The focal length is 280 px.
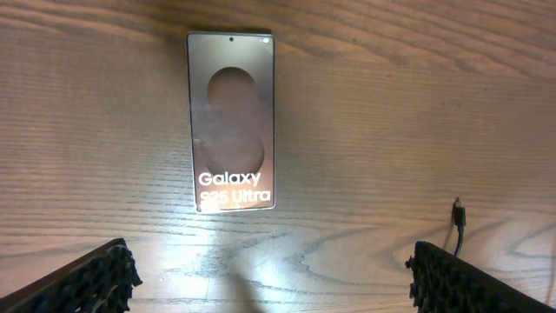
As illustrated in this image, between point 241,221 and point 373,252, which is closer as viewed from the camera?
point 241,221

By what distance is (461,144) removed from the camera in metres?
0.331

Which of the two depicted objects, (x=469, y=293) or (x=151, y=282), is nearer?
(x=469, y=293)

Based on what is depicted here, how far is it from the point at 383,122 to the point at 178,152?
0.696 feet

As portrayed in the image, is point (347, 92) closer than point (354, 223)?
Yes

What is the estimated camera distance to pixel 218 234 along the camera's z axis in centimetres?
28.5

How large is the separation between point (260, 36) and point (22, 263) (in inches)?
11.56

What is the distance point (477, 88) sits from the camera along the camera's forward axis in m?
0.322

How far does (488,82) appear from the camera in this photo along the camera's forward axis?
1.063 feet

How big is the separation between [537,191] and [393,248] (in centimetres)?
22.0

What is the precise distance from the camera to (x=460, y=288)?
2.80 inches

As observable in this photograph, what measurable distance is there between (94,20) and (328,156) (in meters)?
0.241

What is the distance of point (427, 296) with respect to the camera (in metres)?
0.087

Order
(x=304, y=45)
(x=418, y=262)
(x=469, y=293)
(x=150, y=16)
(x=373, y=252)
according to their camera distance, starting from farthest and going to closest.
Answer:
(x=373, y=252), (x=304, y=45), (x=150, y=16), (x=418, y=262), (x=469, y=293)

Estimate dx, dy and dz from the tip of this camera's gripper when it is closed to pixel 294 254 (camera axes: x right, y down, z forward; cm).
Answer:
(1.7, 7.3, 21.4)

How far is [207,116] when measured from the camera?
253 mm

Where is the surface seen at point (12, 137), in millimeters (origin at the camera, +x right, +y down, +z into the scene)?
(-220, -16, 230)

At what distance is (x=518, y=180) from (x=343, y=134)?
0.257 meters

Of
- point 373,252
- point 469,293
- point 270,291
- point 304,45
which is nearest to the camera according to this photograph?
point 469,293

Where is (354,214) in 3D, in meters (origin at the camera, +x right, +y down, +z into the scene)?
(0.083, 0.064, 0.316)

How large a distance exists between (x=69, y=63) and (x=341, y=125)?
24.9 cm

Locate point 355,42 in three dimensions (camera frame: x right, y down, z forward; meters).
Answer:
(0.075, -0.114, 0.280)

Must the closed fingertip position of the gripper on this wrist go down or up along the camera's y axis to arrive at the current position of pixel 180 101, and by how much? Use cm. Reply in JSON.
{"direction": "up", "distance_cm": 8.4}

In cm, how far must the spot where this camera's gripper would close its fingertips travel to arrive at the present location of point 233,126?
18.0

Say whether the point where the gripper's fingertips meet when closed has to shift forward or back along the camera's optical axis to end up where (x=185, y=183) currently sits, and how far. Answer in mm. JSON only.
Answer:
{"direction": "forward", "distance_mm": 173}

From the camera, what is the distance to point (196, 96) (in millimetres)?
250

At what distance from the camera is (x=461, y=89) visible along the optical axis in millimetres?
317
